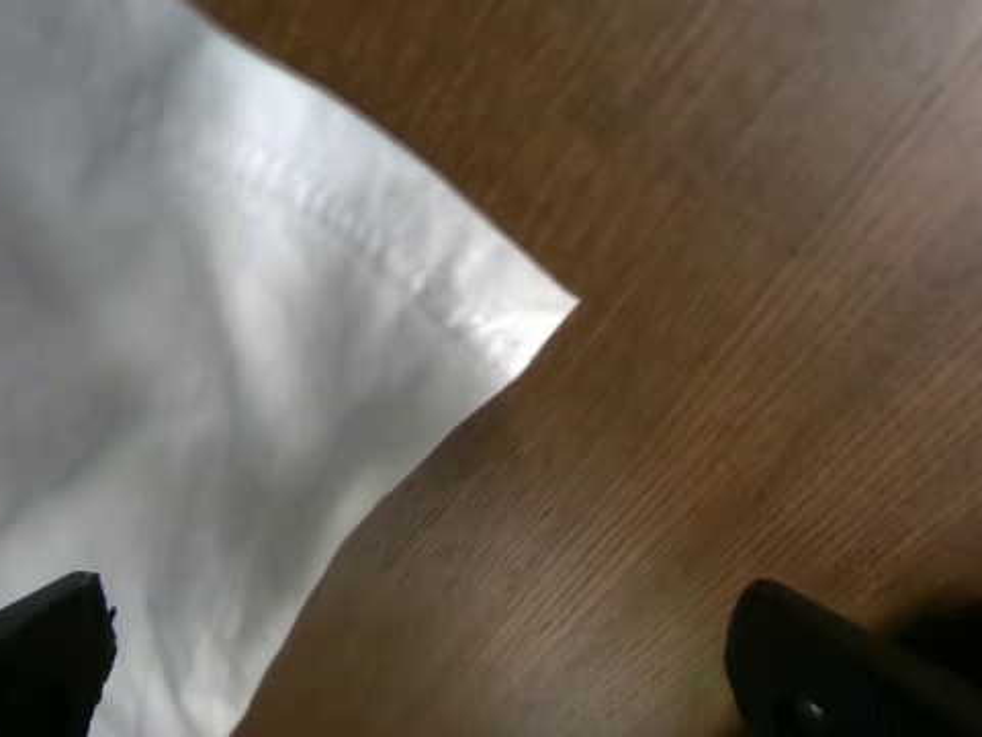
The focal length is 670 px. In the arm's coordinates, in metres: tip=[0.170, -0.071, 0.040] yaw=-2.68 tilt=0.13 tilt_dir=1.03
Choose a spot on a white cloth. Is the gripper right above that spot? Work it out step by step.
White cloth: pixel (150, 308)
Going straight down, the gripper lands at: (447, 416)
Offset right in the picture ≈ -0.060 m
Offset up in the picture ≈ 0.023 m
Picture right, in the arm's axes = (cos(yaw), sin(yaw)) = (cos(-2.68), sin(-2.68)) = (-0.895, -0.445)
Picture up, in the arm's axes = (-sin(yaw), cos(yaw)) = (0.445, -0.895)
Move = offset right × picture right + offset up × picture up = -0.060 × (-0.895, -0.445) + 0.023 × (0.445, -0.895) = (0.064, 0.006) m
Target = tip + move = (0.170, -0.071) + (0.064, 0.006) = (0.234, -0.065) m
Length of the move = √(0.064² + 0.006²) = 0.064 m
Lined up (within 0.02 m)? 0.064 ≥ 0.02, so no
